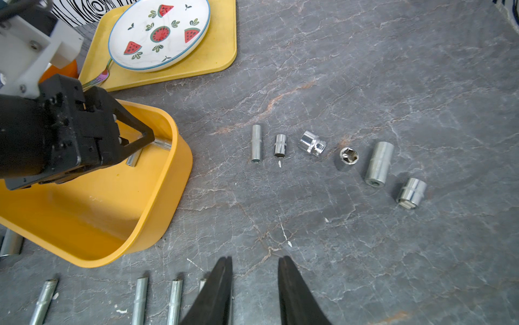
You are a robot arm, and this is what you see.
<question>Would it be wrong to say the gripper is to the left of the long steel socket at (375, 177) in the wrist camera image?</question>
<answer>no</answer>
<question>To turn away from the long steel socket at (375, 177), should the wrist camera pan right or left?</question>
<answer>left</answer>
